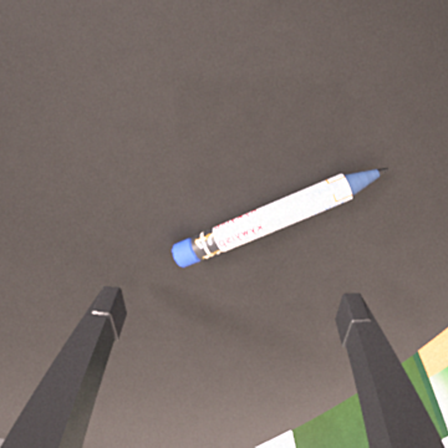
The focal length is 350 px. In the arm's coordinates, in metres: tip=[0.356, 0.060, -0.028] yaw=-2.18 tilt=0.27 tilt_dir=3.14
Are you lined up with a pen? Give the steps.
Pen: at (273, 217)
Where the gripper would land: (224, 265)
Offset right in the picture: about 0.018 m
Offset up in the picture: about 0.038 m
Picture right, in the arm's axes = (cos(yaw), sin(yaw)) = (cos(-2.18), sin(-2.18)) = (-0.572, -0.820)
Picture up, in the arm's axes = (-sin(yaw), cos(yaw)) = (0.820, -0.572)
Move = offset right * picture right + offset up * picture up = 0.018 * (-0.572, -0.820) + 0.038 * (0.820, -0.572) = (0.021, -0.036) m
Goal = tip + move = (0.356, 0.060) + (0.021, -0.036) = (0.377, 0.024) m
Distance to move = sqrt(0.021^2 + (-0.036)^2) = 0.042 m
Lined up (within 0.02 m)? 0.042 >= 0.02, so no
